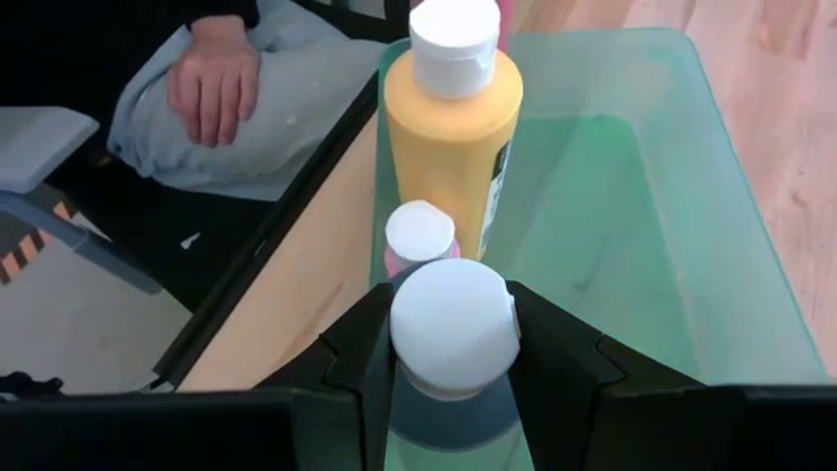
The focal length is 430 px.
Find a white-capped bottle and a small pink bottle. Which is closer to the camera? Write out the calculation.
White-capped bottle: pixel (455, 326), depth ≈ 8.5 cm
Small pink bottle: pixel (421, 236), depth ≈ 16.4 cm
Compare the depths: 8.5 < 16.4
Answer: white-capped bottle
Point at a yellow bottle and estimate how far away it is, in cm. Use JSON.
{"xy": [450, 131], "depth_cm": 14.1}
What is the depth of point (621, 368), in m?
0.064
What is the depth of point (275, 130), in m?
0.469
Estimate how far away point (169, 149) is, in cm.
52.5
